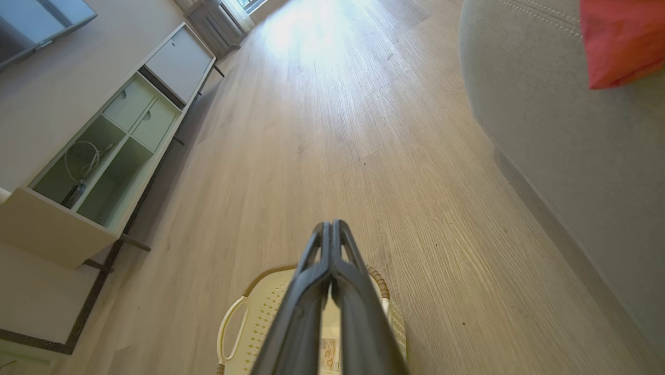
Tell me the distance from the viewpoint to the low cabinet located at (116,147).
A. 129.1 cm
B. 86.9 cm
A
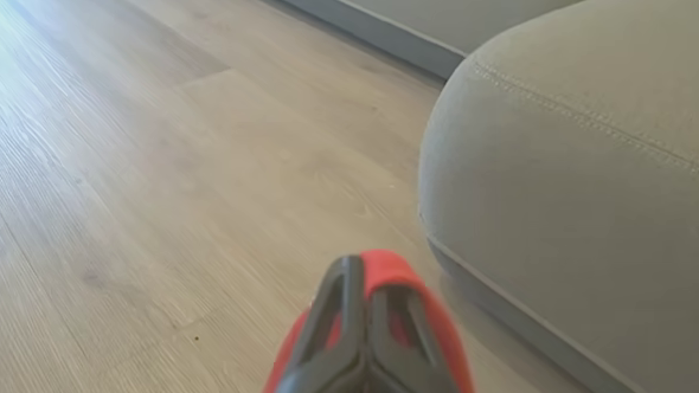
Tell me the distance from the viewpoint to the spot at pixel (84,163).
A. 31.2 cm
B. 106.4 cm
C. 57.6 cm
B
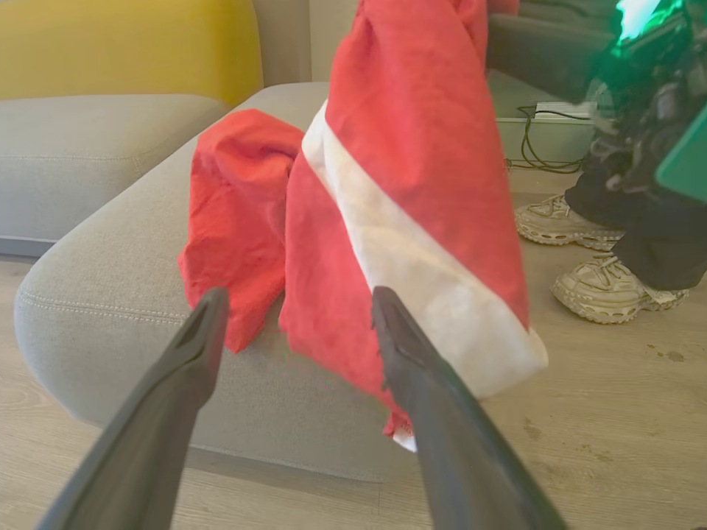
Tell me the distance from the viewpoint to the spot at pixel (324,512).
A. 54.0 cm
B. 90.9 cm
A
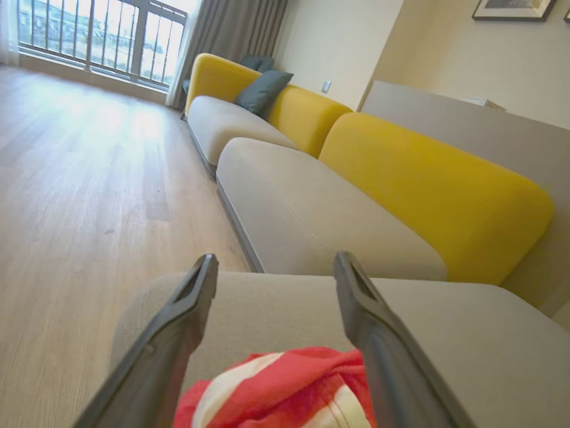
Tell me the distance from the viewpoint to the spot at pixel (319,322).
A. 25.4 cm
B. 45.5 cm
B
